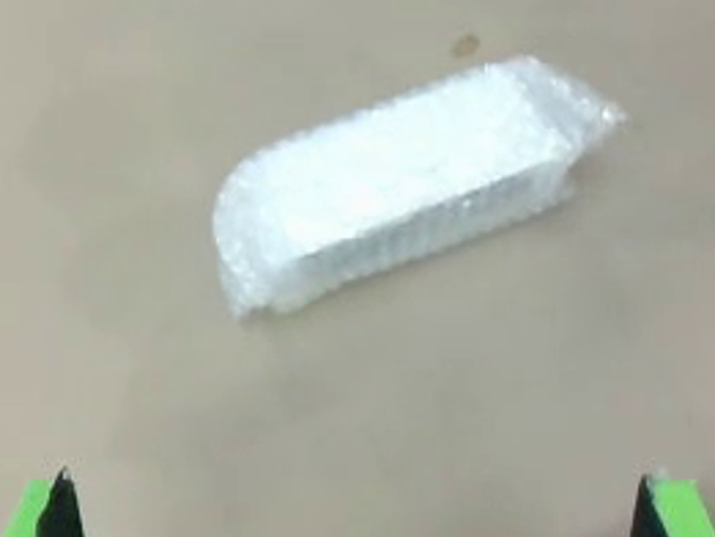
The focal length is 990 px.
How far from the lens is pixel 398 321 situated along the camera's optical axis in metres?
0.474

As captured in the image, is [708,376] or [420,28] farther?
[420,28]

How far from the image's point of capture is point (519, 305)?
1.555 ft

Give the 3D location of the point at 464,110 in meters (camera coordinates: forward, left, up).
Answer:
(0.417, -0.046, 0.066)

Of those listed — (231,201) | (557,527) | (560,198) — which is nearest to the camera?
(231,201)

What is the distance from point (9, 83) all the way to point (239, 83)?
0.128 metres

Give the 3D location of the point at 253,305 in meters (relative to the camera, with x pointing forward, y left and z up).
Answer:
(0.456, 0.048, -0.017)

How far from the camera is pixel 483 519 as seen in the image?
45.0 cm

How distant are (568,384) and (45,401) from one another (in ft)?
0.830

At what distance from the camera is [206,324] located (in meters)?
0.477

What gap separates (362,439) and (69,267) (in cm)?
16.9

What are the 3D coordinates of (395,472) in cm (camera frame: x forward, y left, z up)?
(45.7, -1.8, -9.5)

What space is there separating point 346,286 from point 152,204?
0.107m

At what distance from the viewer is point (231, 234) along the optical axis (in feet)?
1.346

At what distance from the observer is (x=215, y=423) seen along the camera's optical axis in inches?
18.30

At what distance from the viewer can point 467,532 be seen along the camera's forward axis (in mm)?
449

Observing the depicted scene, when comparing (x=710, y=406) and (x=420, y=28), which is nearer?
(x=710, y=406)

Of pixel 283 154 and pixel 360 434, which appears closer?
pixel 283 154

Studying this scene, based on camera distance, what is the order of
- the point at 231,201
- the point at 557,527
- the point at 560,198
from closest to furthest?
the point at 231,201 → the point at 557,527 → the point at 560,198

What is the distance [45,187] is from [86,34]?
0.090 metres

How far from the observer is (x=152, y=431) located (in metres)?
0.465

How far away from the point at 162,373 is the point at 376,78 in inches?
7.25

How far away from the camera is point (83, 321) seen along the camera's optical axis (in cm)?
47.9
